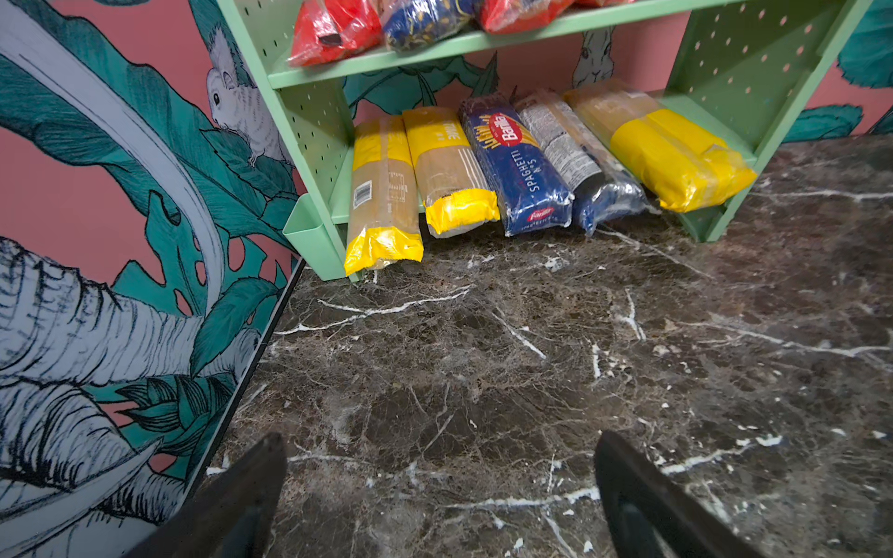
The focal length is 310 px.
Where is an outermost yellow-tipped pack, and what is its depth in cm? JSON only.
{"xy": [382, 193], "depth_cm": 34.4}
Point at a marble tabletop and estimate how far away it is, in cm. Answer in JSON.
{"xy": [483, 362], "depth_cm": 37.1}
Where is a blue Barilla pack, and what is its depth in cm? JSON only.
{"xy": [514, 164], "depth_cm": 32.6}
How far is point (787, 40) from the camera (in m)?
0.30
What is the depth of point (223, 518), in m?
0.07
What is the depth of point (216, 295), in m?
0.42
